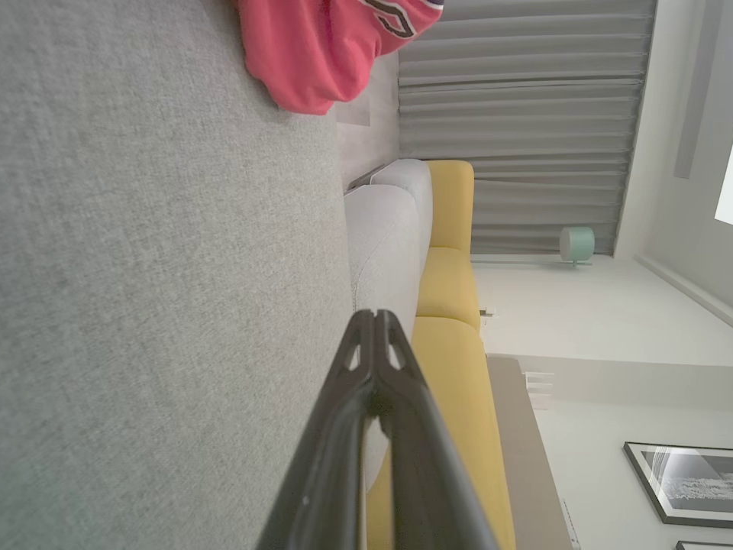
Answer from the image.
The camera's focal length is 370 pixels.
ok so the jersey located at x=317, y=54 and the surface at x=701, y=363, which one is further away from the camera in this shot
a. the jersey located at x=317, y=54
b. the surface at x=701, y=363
b
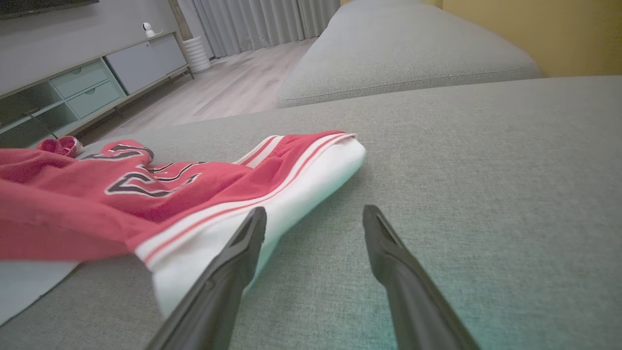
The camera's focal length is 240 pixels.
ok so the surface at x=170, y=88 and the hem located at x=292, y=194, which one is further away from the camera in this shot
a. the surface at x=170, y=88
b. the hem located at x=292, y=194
a
